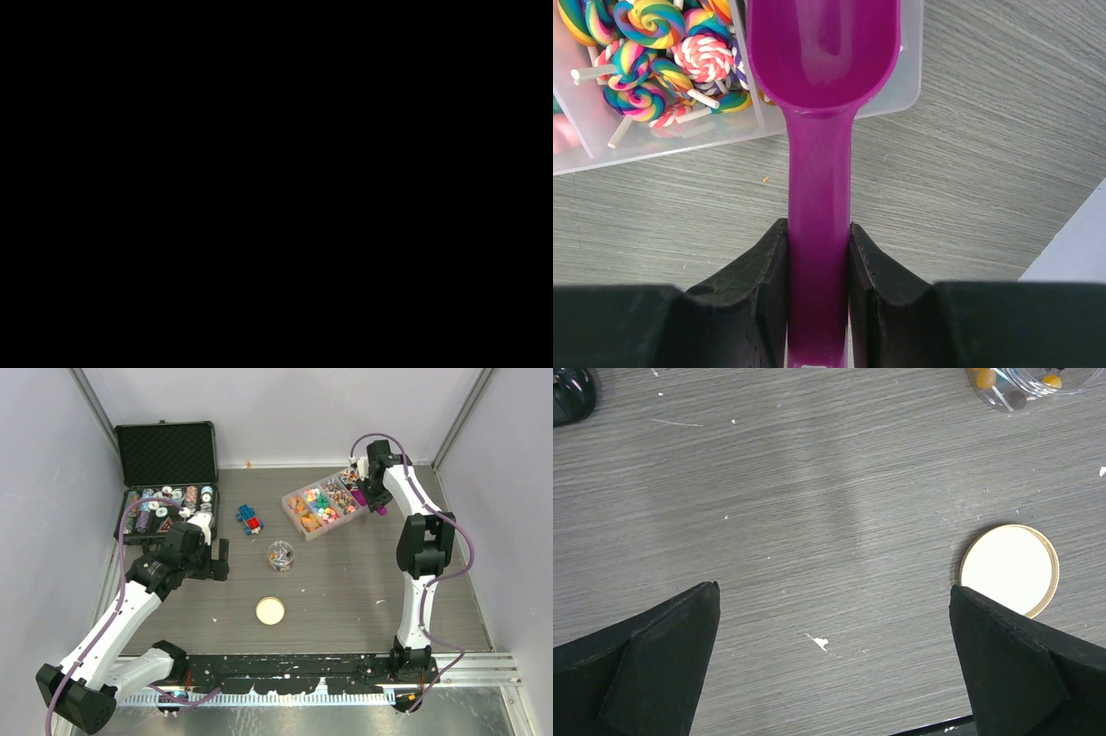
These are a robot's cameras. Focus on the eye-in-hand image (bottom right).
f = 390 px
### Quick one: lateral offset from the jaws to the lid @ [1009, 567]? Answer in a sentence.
It comes to 0.146 m right.

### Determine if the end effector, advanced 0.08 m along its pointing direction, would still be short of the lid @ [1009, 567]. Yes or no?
yes

